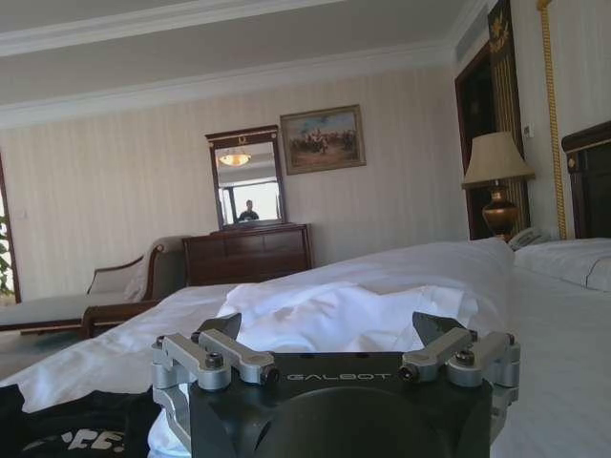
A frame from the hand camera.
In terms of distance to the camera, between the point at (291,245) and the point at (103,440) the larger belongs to the point at (291,245).
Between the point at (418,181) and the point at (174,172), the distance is 8.1ft.
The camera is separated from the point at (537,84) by 7.3ft.
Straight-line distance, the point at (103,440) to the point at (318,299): 1.2ft.
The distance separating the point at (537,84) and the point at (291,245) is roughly 7.0ft.
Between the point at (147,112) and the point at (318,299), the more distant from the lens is the point at (147,112).
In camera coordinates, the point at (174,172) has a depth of 12.7ft.
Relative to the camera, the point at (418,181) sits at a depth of 12.1ft.
